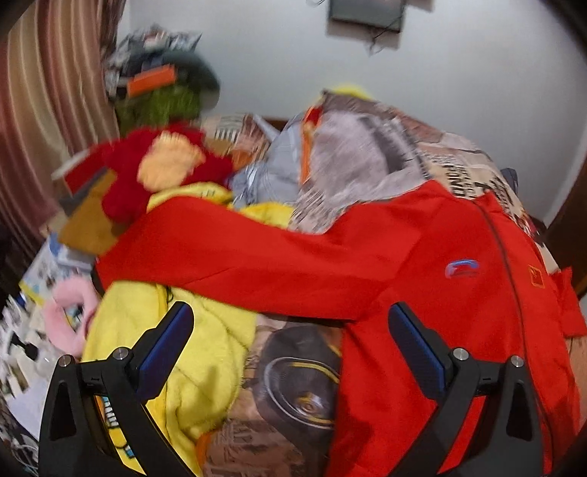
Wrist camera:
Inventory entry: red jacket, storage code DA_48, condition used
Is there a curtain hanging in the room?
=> Yes, a striped curtain hangs on the left side.
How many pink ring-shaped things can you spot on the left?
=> Just one.
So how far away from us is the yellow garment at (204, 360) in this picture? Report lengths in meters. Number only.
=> 0.17
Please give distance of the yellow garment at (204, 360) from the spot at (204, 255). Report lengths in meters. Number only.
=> 0.12
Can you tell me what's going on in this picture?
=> A bright red jacket with a long sleeve stretched out lies over a messy heap of clothes and fabrics, with a yellow garment beneath it, a plush toy and other clutter nearby, and dark gripper fingers in the foreground.
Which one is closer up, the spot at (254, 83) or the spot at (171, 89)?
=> spot at (171, 89)
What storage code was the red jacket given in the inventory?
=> The red jacket's storage code is DA_48.
